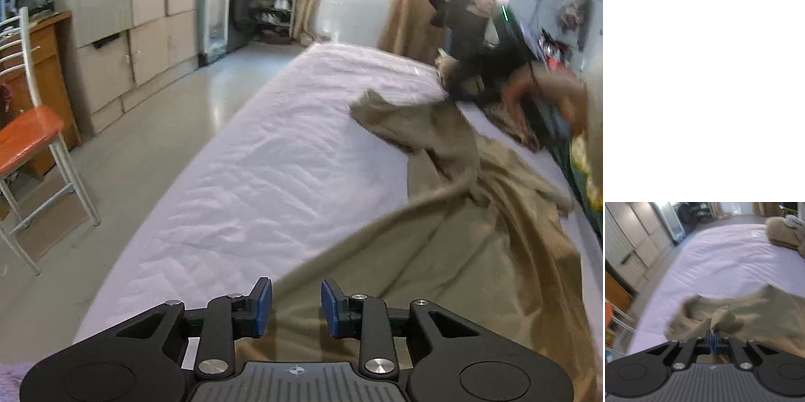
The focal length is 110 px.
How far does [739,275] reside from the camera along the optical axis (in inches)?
11.39

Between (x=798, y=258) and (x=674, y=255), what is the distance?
1.72 m

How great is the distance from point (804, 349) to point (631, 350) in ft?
1.51

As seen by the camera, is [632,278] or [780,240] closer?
[780,240]

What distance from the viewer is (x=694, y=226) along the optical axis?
2.17 m

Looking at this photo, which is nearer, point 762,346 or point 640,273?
point 762,346

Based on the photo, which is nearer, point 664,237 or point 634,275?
point 634,275

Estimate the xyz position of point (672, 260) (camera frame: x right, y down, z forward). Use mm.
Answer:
(-487, -610, 1578)

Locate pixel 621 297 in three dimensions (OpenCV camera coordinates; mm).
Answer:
(-1098, -73, 1218)

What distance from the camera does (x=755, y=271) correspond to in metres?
0.28

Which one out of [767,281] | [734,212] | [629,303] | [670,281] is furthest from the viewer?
[734,212]

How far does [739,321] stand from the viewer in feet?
0.64

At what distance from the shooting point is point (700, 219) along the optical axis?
229.3 centimetres

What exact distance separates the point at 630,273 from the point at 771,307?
1571mm

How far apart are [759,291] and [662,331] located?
0.25 meters

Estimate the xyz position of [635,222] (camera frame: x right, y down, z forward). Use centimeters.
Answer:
(-96.1, -106.8, 104.4)

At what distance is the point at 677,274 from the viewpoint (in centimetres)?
38.9

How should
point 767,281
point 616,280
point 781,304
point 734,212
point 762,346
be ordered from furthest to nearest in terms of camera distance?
point 734,212
point 616,280
point 767,281
point 781,304
point 762,346

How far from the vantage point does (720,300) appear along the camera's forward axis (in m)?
0.25

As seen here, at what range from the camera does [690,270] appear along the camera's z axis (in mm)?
368

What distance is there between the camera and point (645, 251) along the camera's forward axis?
1357mm

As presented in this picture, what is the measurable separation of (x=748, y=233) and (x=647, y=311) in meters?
0.49

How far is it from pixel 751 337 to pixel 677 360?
0.517 ft
